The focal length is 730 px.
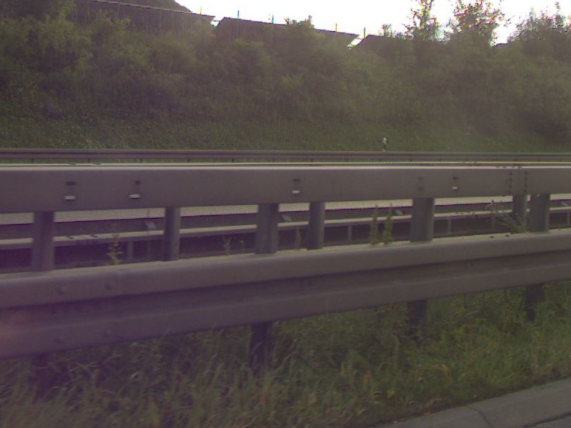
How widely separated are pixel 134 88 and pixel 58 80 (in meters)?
3.33

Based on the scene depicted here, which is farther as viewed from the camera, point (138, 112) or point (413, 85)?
point (413, 85)

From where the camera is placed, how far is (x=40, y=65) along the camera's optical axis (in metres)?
28.8

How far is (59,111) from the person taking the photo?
2714 cm

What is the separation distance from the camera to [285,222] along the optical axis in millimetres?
5853

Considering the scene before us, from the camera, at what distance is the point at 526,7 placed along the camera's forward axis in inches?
2263

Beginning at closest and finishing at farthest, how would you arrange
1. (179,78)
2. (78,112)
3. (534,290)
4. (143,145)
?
1. (534,290)
2. (143,145)
3. (78,112)
4. (179,78)

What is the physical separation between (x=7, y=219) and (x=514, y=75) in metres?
46.3

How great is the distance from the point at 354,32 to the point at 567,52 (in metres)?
21.6

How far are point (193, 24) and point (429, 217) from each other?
2993cm

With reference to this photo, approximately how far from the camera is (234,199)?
3850mm

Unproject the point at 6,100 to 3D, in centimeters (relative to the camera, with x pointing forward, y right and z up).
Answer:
(2602, -1052, 408)

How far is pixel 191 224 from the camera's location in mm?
5242

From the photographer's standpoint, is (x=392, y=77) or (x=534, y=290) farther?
(x=392, y=77)

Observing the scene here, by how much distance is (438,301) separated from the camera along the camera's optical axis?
575cm

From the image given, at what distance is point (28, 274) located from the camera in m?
2.81

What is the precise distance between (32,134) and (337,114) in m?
17.0

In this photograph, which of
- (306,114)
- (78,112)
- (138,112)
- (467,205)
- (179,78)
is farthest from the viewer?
(306,114)

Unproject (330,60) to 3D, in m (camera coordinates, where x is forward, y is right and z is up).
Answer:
(39.90, 2.39, 7.94)

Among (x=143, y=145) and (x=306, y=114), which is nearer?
(x=143, y=145)

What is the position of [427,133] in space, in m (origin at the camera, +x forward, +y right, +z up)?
(40.72, 7.35, 4.19)

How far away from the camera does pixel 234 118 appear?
1292 inches

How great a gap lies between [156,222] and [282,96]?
3085cm
